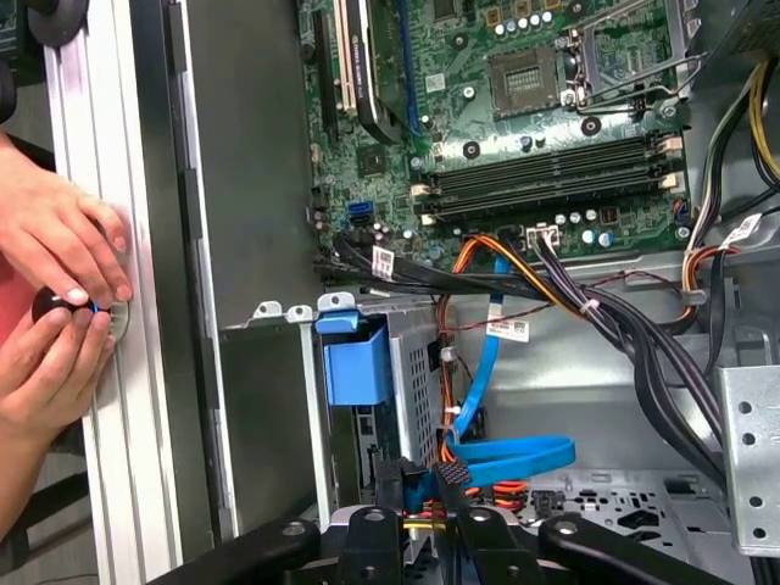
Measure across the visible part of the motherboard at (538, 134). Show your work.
Real span ≈ 24.7 cm
Opposite edges: (310, 134), (681, 134)
Span in the image = 681 - 310 = 371 px
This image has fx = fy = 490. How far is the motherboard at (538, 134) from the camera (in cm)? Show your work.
Distance from the camera = focal length × real span / span in the image = 490 × 24.7 / 371 = 32.6 cm
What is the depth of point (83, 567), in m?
1.242
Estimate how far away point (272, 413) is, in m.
0.285
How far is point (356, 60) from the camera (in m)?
0.278
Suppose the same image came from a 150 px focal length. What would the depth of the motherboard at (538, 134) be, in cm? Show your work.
Distance from the camera = focal length × real span / span in the image = 150 × 24.7 / 371 = 10.0 cm
